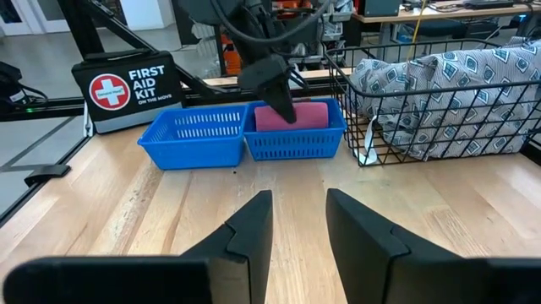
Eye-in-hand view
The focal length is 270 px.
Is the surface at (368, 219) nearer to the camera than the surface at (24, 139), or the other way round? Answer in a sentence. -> Comparing the surface at (24, 139) and the surface at (368, 219), the smaller distance from the camera belongs to the surface at (368, 219).
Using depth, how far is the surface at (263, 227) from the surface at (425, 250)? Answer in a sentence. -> The direct distance between the surface at (263, 227) and the surface at (425, 250) works out to 3.9 cm.
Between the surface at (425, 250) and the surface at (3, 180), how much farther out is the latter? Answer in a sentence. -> The distance from the camera to the surface at (3, 180) minus the distance to the surface at (425, 250) comes out to 165.8 cm.
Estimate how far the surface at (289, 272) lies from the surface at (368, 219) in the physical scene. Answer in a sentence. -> Measured in 3D, the distance from the surface at (368, 219) to the surface at (289, 272) is 21.3 cm.
